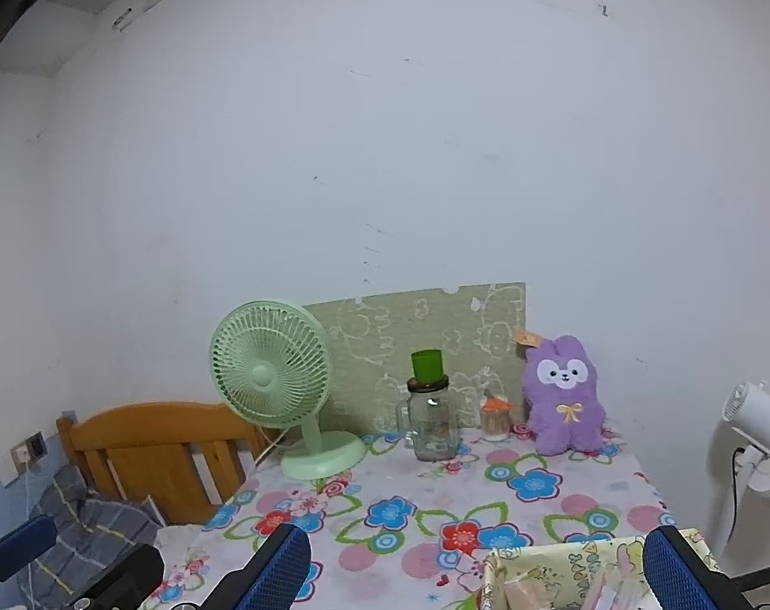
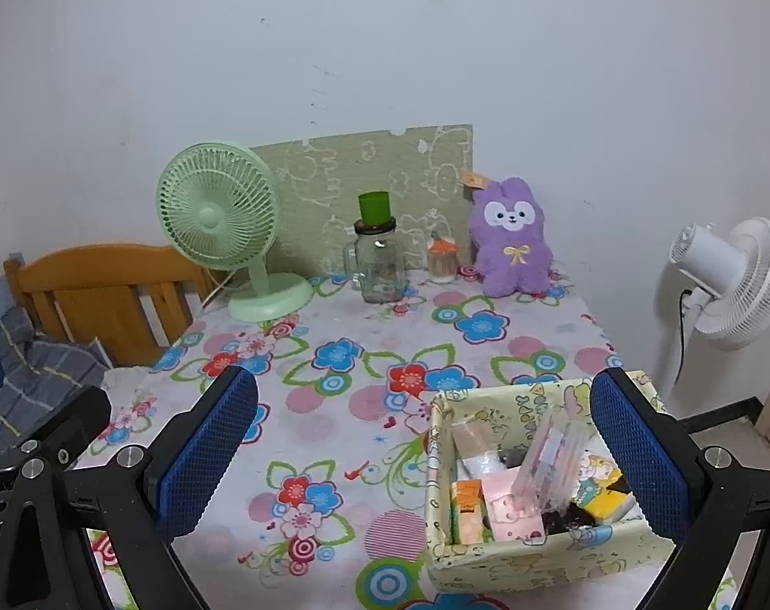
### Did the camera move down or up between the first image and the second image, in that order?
Down

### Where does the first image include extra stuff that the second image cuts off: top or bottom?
Top

